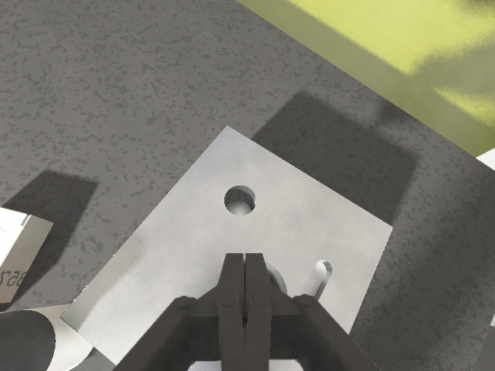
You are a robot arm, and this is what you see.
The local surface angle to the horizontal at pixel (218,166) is 0°.
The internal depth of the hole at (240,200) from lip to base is 4 cm.
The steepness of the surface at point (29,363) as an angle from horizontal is 66°.
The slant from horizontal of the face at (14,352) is 65°.
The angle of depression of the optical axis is 68°.
